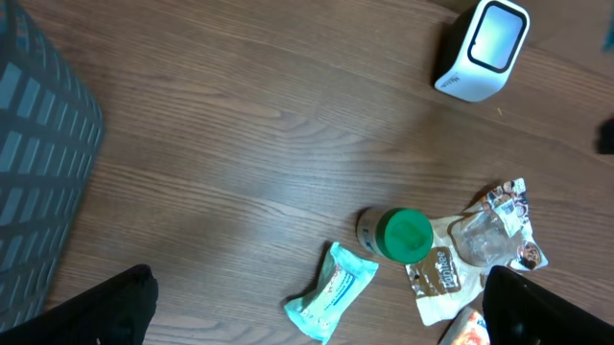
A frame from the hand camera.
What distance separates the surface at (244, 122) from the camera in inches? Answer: 16.4 in
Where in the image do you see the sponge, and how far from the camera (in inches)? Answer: no sponge in view
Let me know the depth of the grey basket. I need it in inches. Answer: 10.0 in
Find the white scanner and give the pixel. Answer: (483, 50)
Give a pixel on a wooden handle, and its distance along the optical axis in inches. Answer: wooden handle not found
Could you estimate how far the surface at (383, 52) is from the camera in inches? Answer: 18.8 in
